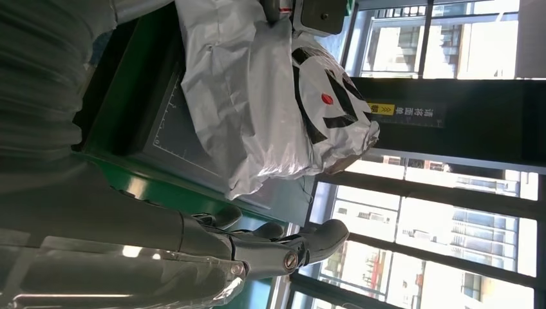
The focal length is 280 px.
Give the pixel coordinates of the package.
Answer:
(257, 96)

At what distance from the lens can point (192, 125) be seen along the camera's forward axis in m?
0.345

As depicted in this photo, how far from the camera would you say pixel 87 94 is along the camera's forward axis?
11.38 inches

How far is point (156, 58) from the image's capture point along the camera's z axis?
31.6 cm
